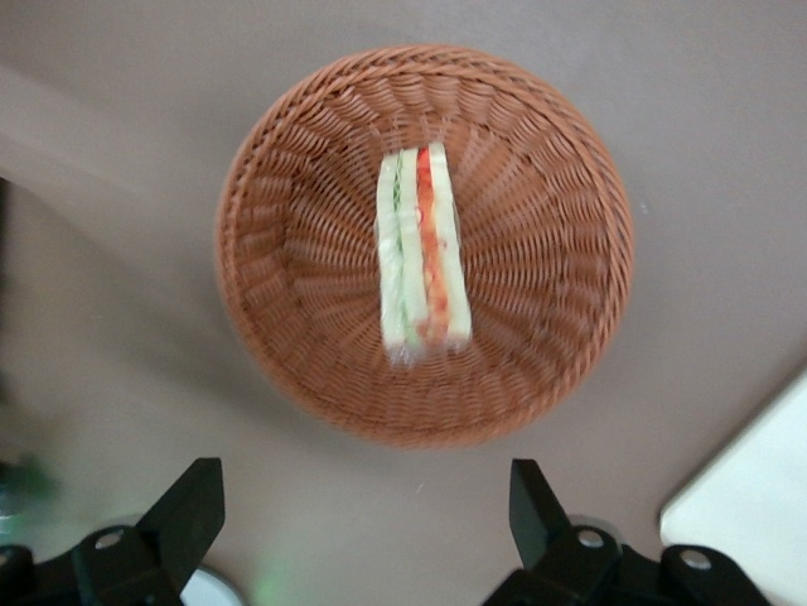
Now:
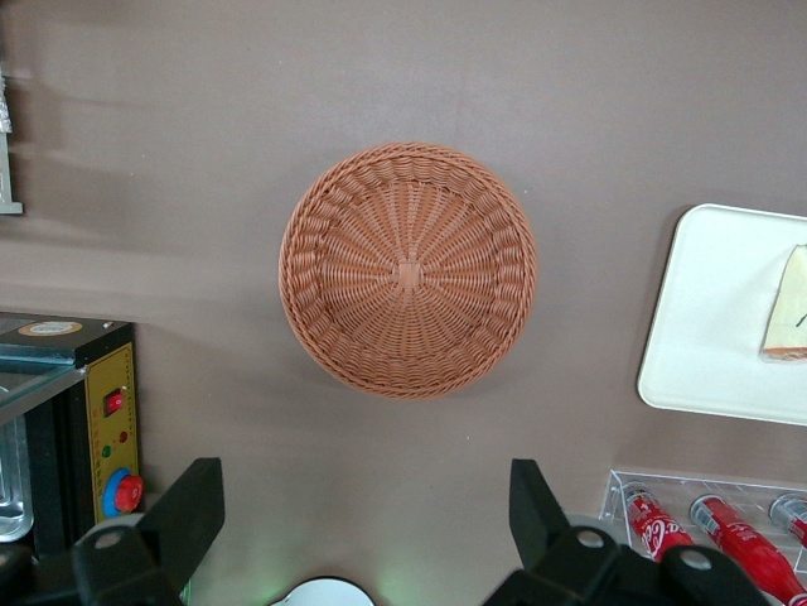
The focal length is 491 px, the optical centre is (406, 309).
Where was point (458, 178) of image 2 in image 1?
[555, 152]
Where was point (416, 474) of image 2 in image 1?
[340, 501]
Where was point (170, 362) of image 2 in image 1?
[52, 255]
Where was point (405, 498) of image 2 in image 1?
[316, 520]
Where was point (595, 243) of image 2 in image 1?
[706, 318]
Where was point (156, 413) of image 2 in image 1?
[21, 312]
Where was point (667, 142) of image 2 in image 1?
out of view
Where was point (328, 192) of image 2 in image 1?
[338, 95]
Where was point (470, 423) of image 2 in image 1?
[430, 473]
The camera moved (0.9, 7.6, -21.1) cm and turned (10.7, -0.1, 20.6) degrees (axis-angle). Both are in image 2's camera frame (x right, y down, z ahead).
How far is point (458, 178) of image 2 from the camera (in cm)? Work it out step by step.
In image 1: (555, 152)
Lens distortion: small
Corrected for the turn = (555, 152) rotated by (-10.7, 0.1, -20.6) degrees = (503, 207)
Disparity in x = 503 - 458 = 45 px
Pixels from centre = 503 - 406 = 97 px
Depth = (focal length · move right - pixels from centre · move ahead) / disparity = (491 · 0.9 - 97 · (-21.1)) / 45 = (441.9 - (-2046.7)) / 45 = 2488.6 / 45 = 55.3 cm
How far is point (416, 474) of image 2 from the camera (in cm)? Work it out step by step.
In image 1: (340, 501)
Lens distortion: small
Corrected for the turn = (340, 501) rotated by (-10.7, 0.1, -20.6) degrees = (431, 627)
Disparity in y = 627 - 474 = 153 px
Pixels from centre = 627 - 309 = 318 px
Depth = (focal length · move down - pixels from centre · move ahead) / disparity = (491 · 7.6 - 318 · (-21.1)) / 153 = (3731.6 - (-6709.8)) / 153 = 10441.4 / 153 = 68.2 cm
